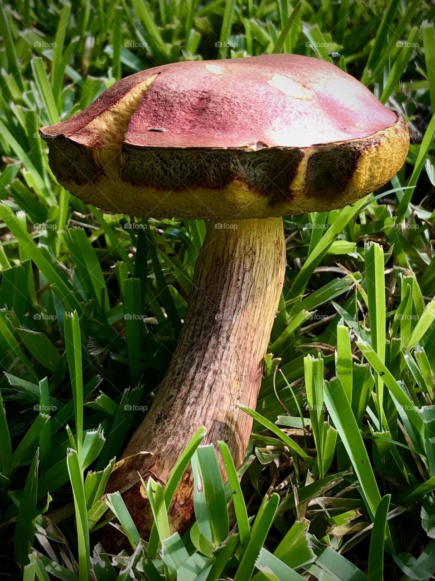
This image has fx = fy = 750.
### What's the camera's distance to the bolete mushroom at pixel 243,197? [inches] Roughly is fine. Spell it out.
eight inches

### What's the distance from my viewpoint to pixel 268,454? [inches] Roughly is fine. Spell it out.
ten inches

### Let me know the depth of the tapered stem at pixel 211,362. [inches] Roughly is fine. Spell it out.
nine inches

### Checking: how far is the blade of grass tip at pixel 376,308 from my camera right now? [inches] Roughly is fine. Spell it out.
ten inches

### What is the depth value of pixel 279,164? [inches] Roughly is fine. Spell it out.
eight inches

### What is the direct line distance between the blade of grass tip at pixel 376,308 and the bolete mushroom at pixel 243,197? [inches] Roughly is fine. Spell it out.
three inches

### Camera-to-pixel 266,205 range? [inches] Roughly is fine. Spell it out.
eight inches

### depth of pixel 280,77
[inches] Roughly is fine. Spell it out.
nine inches

